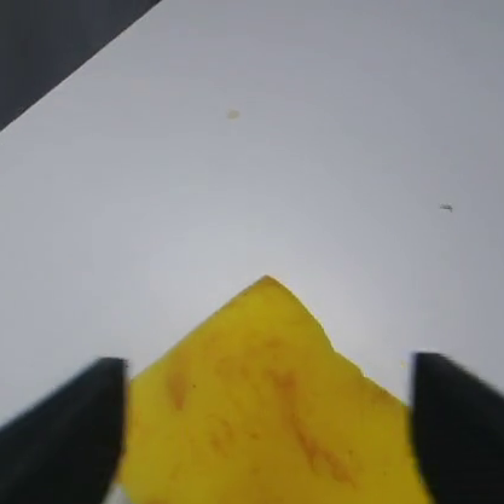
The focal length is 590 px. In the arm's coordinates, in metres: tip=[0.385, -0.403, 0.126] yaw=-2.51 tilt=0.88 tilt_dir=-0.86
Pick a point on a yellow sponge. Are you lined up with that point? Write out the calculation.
Yellow sponge: at (267, 468)
Going straight down, the gripper lands at: (293, 498)
Error right in the picture ≈ -0.009 m
Error up in the picture ≈ 0.010 m
Picture right, in the arm's axes = (cos(yaw), sin(yaw)) = (cos(-2.51), sin(-2.51)) = (-0.807, -0.590)
Picture up, in the arm's axes = (-sin(yaw), cos(yaw)) = (0.590, -0.807)
Move = error right * picture right + error up * picture up = -0.009 * (-0.807, -0.590) + 0.010 * (0.590, -0.807) = (0.013, -0.003) m
New position = tip + move = (0.385, -0.403) + (0.013, -0.003) = (0.398, -0.406) m
Distance to move = sqrt(0.013^2 + (-0.003)^2) = 0.013 m
Lined up (within 0.02 m)? 0.013 < 0.02, so yes
